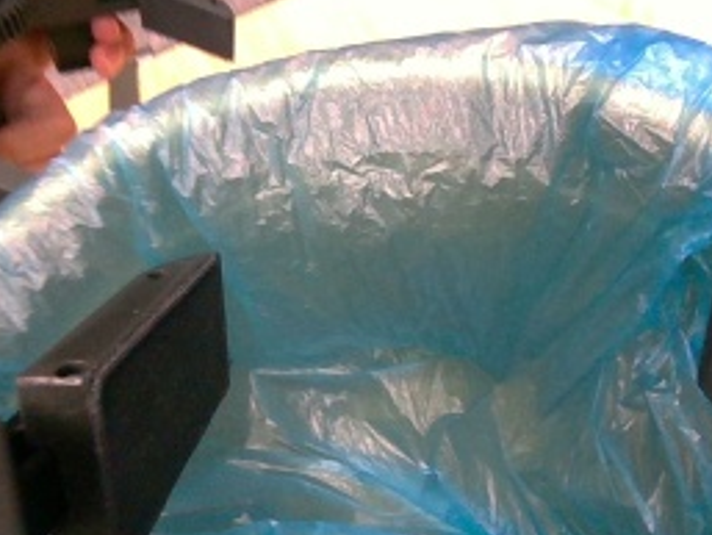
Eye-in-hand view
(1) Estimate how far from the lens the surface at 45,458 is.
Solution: 2.6 in
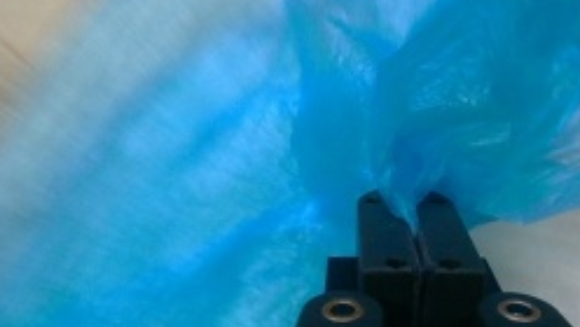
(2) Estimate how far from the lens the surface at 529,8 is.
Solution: 5.3 in
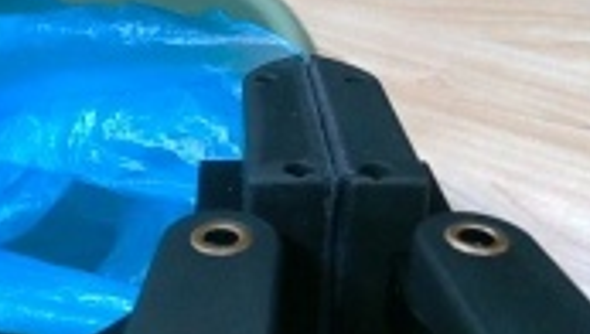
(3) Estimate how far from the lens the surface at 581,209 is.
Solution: 14.9 in
